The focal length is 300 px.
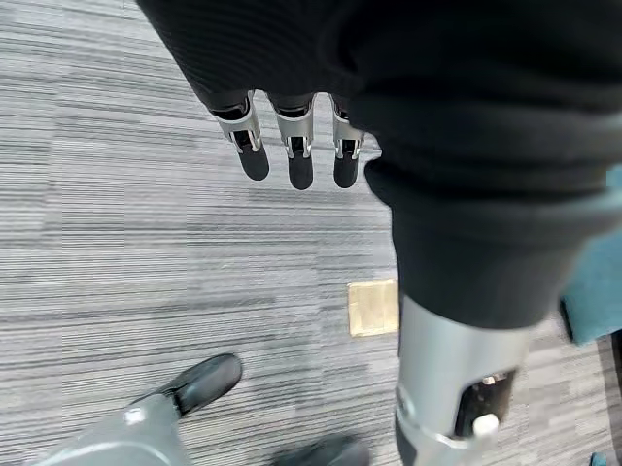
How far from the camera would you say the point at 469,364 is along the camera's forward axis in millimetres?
97

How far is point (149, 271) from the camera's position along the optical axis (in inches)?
20.53

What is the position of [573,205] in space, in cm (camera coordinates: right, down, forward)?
(5.7, -1.0, 6.8)

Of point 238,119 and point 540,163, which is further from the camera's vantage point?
point 238,119

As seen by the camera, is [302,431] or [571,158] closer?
[571,158]

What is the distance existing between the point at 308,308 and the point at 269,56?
53.7 centimetres

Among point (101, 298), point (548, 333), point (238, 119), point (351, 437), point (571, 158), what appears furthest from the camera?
point (548, 333)

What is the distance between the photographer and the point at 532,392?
2.303ft

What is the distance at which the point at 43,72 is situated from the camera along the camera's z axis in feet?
1.744

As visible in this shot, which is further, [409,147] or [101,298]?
[101,298]

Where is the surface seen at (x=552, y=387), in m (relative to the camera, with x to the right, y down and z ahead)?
(0.556, 0.326, 0.722)

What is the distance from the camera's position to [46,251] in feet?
1.589

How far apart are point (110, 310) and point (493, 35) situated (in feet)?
1.939

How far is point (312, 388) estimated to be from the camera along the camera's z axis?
22.03 inches

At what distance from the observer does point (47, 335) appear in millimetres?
465

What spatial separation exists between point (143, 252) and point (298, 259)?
0.899ft

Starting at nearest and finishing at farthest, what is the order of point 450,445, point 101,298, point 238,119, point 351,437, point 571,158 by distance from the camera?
point 571,158 < point 450,445 < point 238,119 < point 101,298 < point 351,437

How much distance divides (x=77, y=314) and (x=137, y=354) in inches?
4.42

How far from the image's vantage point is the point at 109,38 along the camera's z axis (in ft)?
1.888

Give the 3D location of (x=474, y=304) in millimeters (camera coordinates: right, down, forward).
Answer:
(45, 15, 87)

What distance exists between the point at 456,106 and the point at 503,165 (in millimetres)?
16

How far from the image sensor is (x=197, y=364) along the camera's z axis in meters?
0.512

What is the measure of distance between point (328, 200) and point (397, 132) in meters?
0.591
